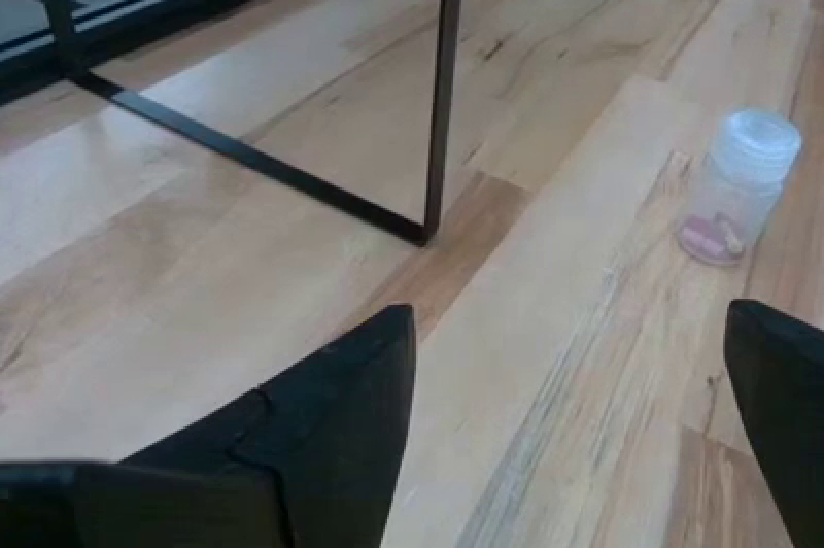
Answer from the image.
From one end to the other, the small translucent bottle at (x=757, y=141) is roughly 3 in.
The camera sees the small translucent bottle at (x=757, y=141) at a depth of 10 in.
